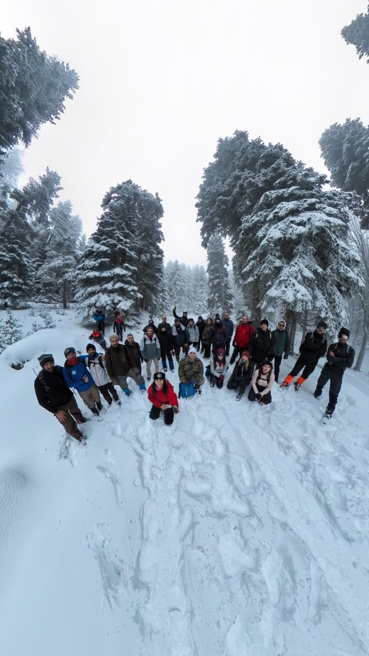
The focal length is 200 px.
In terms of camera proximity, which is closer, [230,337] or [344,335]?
[344,335]

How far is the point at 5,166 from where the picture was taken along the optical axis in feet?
125

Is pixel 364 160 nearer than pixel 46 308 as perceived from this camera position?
Yes

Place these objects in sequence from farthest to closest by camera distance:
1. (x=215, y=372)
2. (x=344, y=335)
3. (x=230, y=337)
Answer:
(x=230, y=337) > (x=215, y=372) > (x=344, y=335)

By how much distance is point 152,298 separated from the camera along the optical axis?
1884 centimetres

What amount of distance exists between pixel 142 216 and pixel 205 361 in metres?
14.4

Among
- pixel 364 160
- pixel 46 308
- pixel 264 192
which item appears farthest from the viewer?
pixel 46 308

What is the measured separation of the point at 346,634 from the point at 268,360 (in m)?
4.31

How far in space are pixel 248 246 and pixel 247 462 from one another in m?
9.69

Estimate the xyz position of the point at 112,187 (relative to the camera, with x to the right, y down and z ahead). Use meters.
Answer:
(-5.73, -11.13, 15.90)

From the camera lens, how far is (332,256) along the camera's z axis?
8.44m

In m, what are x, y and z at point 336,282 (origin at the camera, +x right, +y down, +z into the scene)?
(6.68, -2.00, 8.81)

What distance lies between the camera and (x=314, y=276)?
26.6 ft

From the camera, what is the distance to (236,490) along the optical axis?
12.3 ft

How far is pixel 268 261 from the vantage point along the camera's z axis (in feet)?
28.6

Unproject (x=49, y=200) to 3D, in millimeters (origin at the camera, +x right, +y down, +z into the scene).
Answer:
(-16819, -15998, 25047)

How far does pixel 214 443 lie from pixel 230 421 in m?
0.78

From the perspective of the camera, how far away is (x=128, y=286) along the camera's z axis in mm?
12750

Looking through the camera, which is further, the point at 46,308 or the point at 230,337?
the point at 46,308

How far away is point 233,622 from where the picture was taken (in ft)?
7.91

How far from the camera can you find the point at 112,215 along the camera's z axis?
1457 centimetres

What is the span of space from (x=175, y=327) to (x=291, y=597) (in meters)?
6.36

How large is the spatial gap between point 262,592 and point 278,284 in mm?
7931
